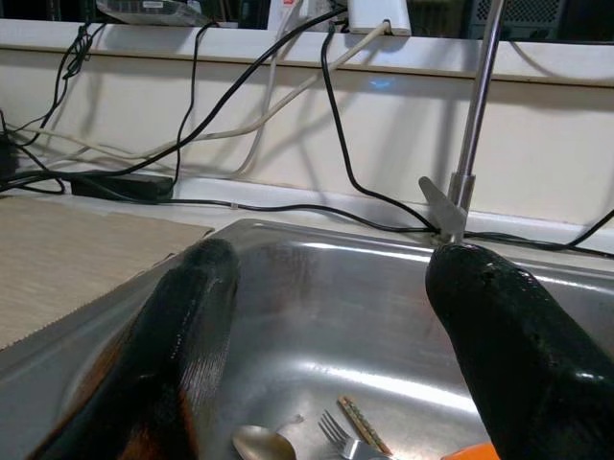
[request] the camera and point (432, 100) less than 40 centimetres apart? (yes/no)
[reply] No.
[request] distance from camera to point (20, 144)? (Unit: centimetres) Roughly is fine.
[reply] About 62 centimetres.
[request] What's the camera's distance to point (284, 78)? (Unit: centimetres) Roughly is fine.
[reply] About 52 centimetres.
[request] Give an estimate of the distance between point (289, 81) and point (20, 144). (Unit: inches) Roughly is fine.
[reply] About 18 inches.
